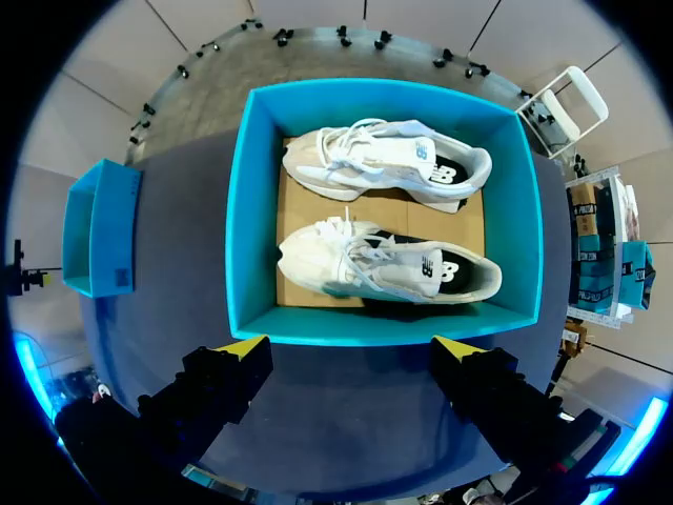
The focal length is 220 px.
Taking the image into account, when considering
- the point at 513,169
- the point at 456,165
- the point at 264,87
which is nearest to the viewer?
the point at 264,87

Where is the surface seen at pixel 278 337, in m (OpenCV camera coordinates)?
(-0.072, 0.077, 0.202)

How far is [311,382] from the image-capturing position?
34.4cm

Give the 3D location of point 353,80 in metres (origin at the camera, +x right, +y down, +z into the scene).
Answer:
(0.003, -0.210, 0.199)

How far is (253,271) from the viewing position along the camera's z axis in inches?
9.95

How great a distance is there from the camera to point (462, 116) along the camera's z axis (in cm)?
24.4

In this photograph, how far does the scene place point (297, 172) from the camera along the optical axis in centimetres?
27.9

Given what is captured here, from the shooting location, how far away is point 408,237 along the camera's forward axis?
10.85 inches

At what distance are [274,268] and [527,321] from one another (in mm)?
368

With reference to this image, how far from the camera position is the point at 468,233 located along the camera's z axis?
0.339 meters

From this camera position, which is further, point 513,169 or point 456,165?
point 456,165

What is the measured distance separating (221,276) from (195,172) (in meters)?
0.222

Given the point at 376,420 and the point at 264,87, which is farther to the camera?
the point at 376,420

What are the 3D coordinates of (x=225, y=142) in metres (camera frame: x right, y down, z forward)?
(-0.246, -0.228, 0.340)

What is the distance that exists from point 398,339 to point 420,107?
0.293 metres

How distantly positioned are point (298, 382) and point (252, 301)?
19.7 centimetres

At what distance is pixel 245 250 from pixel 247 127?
14.5cm

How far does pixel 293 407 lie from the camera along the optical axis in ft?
1.131

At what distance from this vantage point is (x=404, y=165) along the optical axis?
0.719 ft

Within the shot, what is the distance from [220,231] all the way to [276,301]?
0.160 m

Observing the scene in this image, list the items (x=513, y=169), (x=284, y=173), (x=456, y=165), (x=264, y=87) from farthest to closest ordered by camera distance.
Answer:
(x=284, y=173), (x=456, y=165), (x=513, y=169), (x=264, y=87)

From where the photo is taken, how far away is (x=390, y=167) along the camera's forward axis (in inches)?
8.97
